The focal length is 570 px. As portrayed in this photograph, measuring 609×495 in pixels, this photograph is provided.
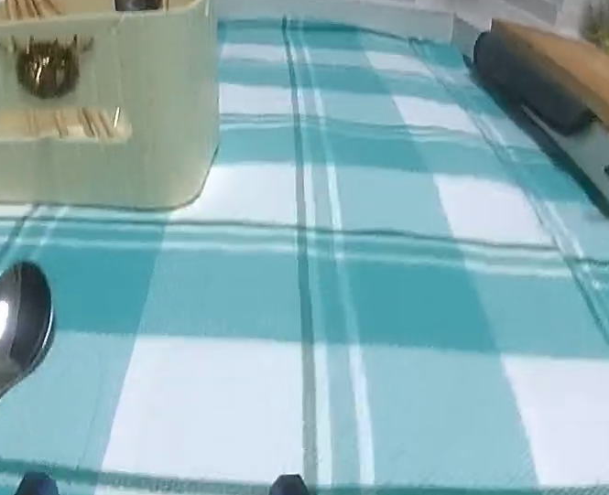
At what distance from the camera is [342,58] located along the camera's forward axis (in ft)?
2.115

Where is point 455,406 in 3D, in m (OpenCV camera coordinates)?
(0.068, 0.066, 0.233)

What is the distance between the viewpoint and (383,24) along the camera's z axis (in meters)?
0.745

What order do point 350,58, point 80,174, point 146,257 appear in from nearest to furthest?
point 146,257 → point 80,174 → point 350,58

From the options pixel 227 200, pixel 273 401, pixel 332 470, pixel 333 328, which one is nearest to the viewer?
pixel 332 470

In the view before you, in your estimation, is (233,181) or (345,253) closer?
(345,253)

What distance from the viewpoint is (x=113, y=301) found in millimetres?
263

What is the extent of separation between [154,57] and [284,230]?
4.81 inches

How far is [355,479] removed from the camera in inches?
7.78

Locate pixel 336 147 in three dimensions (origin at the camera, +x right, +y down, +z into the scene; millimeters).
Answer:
(26, -76, 429)

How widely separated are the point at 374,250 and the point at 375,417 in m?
0.120

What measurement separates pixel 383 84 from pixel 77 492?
1.657ft

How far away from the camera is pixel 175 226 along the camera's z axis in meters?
0.322

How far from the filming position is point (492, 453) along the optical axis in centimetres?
21.4

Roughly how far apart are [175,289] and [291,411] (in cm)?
9.2

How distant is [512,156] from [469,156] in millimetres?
53

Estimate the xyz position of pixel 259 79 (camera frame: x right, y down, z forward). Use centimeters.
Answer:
(-3.9, -17.1, 55.3)

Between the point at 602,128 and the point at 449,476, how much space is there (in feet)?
1.083

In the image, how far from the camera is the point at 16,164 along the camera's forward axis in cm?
31.6

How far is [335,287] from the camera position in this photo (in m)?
0.291

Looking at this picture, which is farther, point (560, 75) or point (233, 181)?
point (560, 75)

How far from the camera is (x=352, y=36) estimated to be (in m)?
0.733
